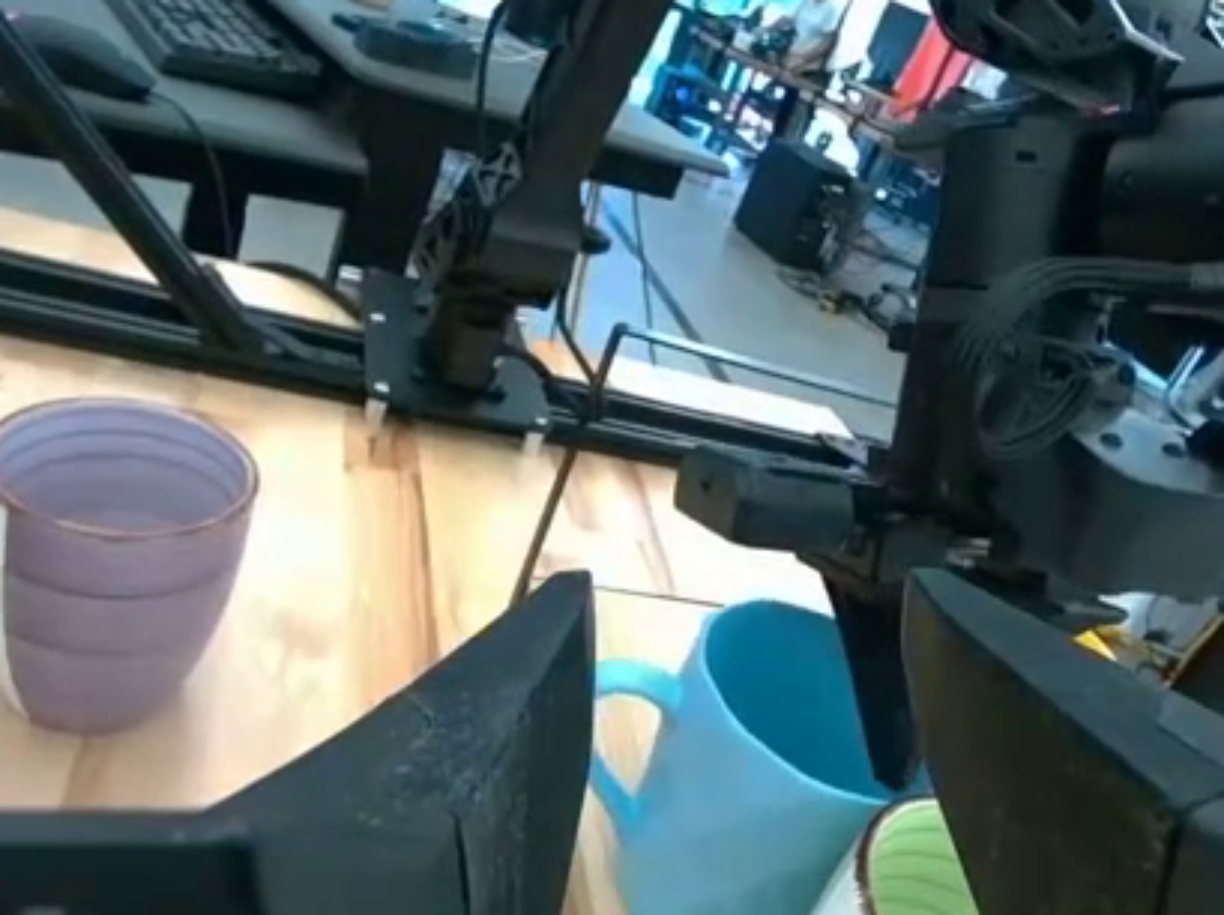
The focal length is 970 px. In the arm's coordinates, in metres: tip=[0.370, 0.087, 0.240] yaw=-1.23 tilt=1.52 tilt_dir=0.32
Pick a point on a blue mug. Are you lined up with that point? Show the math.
Blue mug: at (752, 805)
Spot straight below the gripper: below the image
Error right in the image: about 0.063 m
Error up in the image: about 0.119 m
Image right, in the arm's axes = (cos(yaw), sin(yaw)) = (cos(-1.23), sin(-1.23)) = (0.334, -0.942)
Image up, in the arm's axes = (-sin(yaw), cos(yaw)) = (0.942, 0.334)
Move = error right * image right + error up * image up = 0.063 * (0.334, -0.942) + 0.119 * (0.942, 0.334) = (0.133, -0.020) m
New position = tip + move = (0.370, 0.087) + (0.133, -0.020) = (0.503, 0.067) m
Distance to move = sqrt(0.133^2 + (-0.020)^2) = 0.134 m
Lined up (within 0.02 m)? 0.134 >= 0.02, so no
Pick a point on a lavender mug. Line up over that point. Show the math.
Lavender mug: at (73, 473)
Spot straight below the gripper: below the image
Error right in the image: about -0.177 m
Error up in the image: about 0.216 m
Image right, in the arm's axes = (cos(yaw), sin(yaw)) = (cos(-1.23), sin(-1.23)) = (0.334, -0.942)
Image up, in the arm's axes = (-sin(yaw), cos(yaw)) = (0.942, 0.334)
Move = error right * image right + error up * image up = -0.177 * (0.334, -0.942) + 0.216 * (0.942, 0.334) = (0.144, 0.239) m
New position = tip + move = (0.370, 0.087) + (0.144, 0.239) = (0.514, 0.326) m
Distance to move = sqrt(0.144^2 + 0.239^2) = 0.279 m
Lined up already (within 0.02 m)? 0.279 >= 0.02, so no
